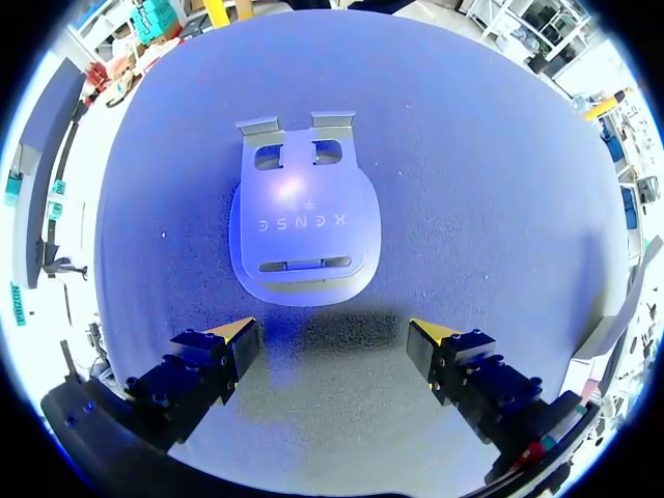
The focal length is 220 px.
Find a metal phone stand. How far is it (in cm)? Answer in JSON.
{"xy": [303, 233], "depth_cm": 9.8}
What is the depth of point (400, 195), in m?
0.121
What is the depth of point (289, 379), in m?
0.109
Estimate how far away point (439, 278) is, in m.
0.118
